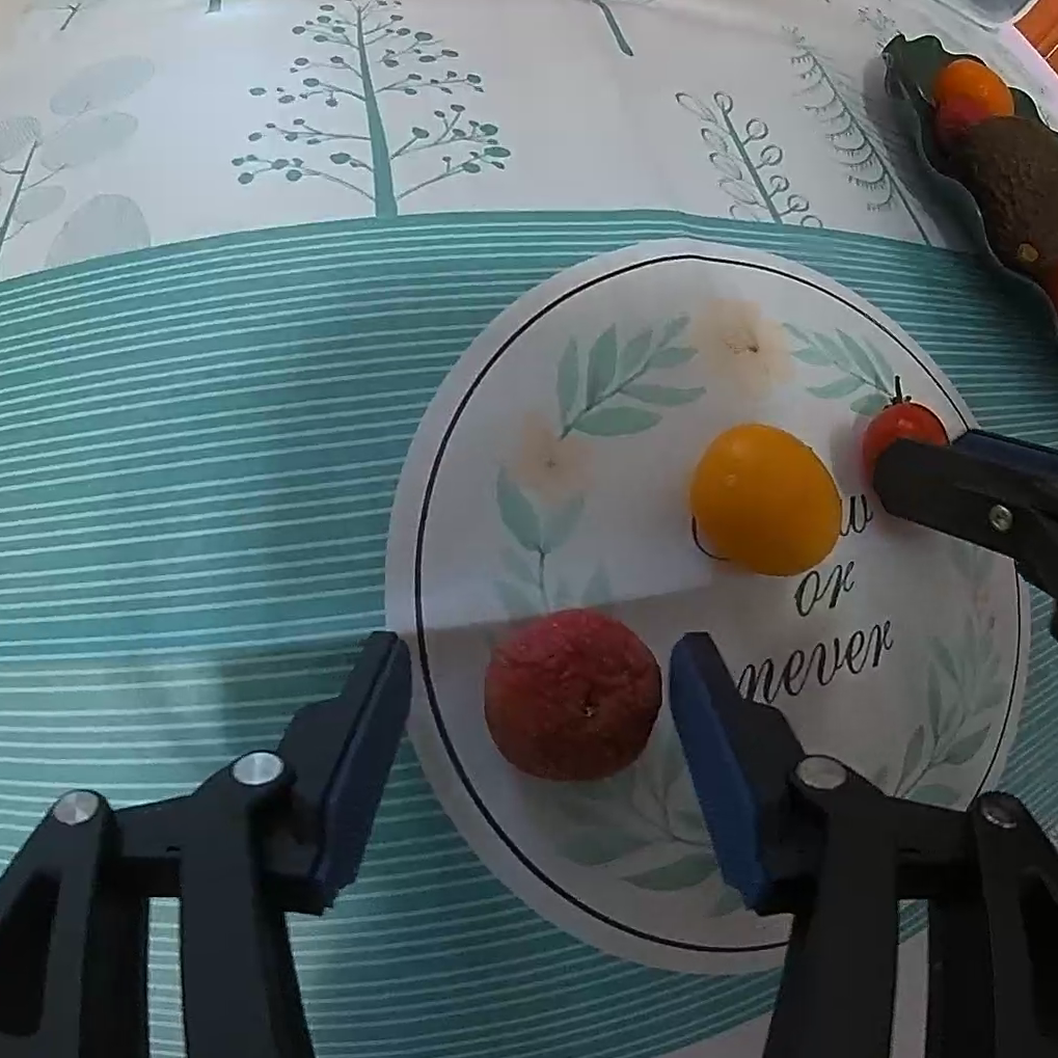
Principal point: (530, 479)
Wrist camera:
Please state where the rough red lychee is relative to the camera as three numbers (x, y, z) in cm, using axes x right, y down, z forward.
0.7, 3.7, 10.8

